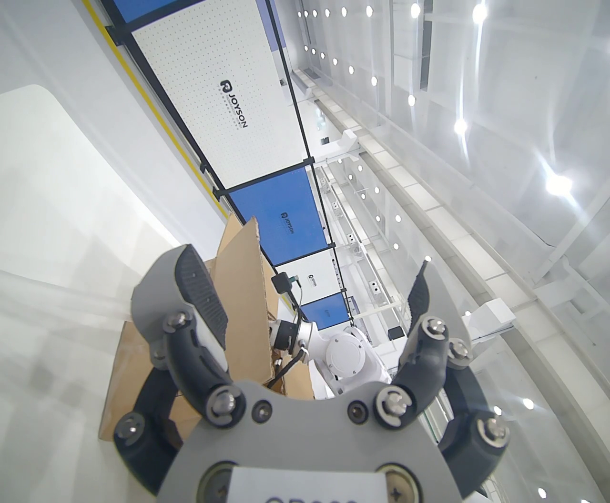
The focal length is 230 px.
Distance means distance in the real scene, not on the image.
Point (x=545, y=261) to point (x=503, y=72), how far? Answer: 3376 millimetres or so.
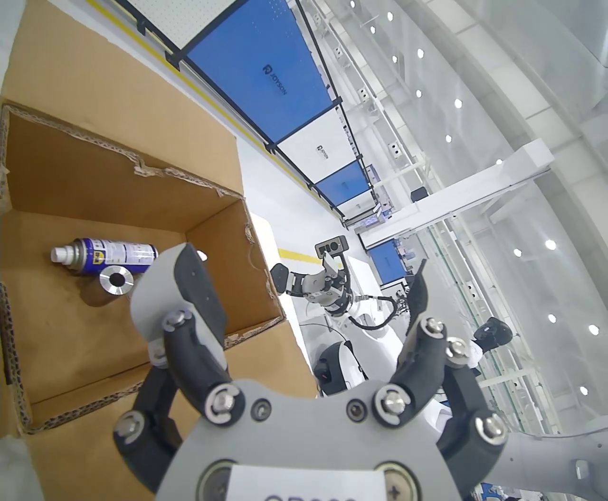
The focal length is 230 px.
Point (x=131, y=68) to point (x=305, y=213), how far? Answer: 3401 millimetres or so.
